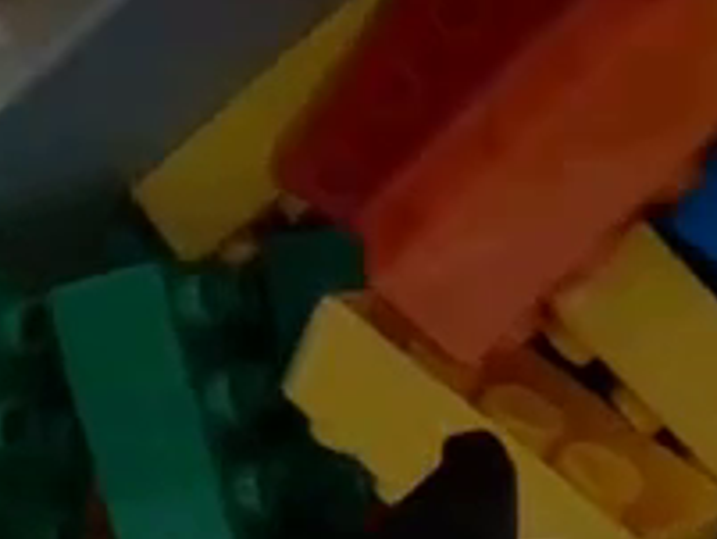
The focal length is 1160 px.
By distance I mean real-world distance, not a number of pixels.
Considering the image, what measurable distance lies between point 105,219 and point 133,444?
0.166 feet

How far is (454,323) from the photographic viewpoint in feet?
0.528

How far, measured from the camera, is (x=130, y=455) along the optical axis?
0.618 ft

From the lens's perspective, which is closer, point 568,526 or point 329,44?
point 568,526

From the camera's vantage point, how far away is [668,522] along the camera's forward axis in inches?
6.23

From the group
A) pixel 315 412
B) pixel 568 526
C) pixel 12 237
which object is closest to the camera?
pixel 568 526

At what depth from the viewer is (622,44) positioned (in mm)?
152

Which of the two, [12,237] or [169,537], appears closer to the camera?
[169,537]

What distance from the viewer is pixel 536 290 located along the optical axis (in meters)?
0.160

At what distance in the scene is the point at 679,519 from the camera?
0.525 feet

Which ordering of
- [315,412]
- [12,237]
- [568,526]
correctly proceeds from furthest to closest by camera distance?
1. [12,237]
2. [315,412]
3. [568,526]

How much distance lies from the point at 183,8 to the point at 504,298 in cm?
6.6

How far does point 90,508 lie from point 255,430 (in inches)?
1.22

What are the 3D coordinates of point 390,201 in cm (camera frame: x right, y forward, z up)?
(0.5, 16.7, 1.0)

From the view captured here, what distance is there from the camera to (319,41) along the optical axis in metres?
0.202

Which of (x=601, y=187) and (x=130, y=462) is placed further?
(x=130, y=462)

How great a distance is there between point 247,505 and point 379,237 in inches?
1.97

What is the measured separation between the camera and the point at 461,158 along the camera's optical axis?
162 mm

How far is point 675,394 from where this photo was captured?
16.5 centimetres

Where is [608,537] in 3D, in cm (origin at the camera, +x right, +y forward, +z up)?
(3.4, 15.4, -3.7)

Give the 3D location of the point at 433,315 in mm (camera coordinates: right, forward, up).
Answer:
(11, 161, -6)

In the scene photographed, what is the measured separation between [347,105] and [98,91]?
38mm

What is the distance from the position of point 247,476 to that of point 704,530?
7.1 centimetres
